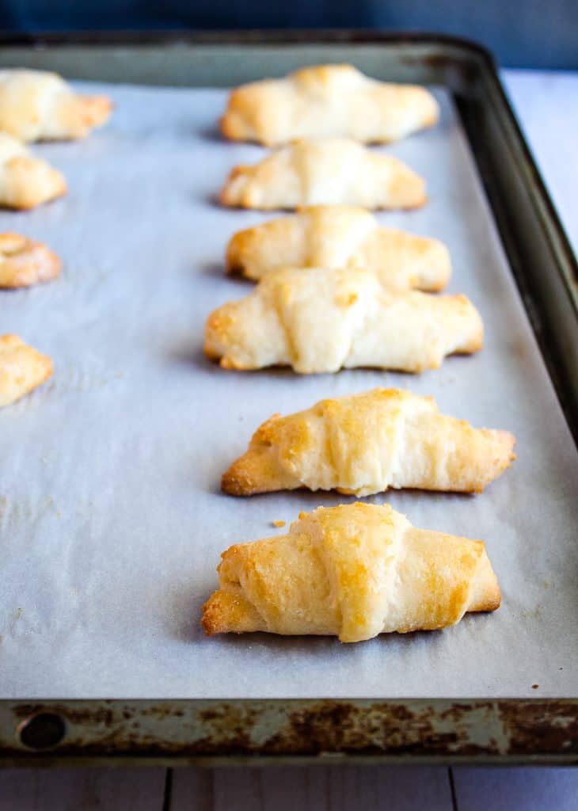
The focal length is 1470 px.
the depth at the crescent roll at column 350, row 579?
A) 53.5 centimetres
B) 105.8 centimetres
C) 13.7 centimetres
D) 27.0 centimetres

A) 53.5 centimetres

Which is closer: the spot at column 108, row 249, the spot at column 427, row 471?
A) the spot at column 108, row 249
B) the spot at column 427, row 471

B) the spot at column 427, row 471

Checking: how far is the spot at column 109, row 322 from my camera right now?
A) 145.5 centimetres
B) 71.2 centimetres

B) 71.2 centimetres

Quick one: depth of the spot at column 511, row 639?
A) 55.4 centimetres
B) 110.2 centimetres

A) 55.4 centimetres

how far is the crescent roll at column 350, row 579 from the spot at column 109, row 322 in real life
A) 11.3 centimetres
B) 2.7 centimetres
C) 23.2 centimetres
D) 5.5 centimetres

C) 23.2 centimetres

